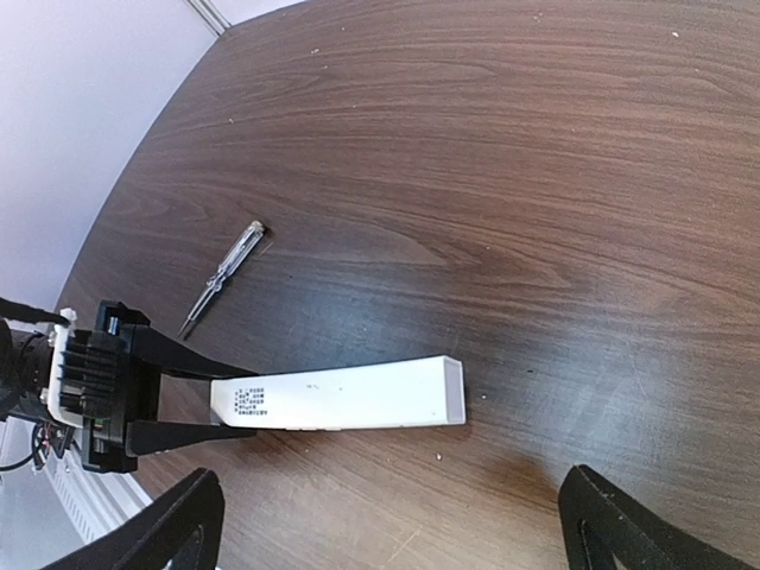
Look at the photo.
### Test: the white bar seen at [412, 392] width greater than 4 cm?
No.

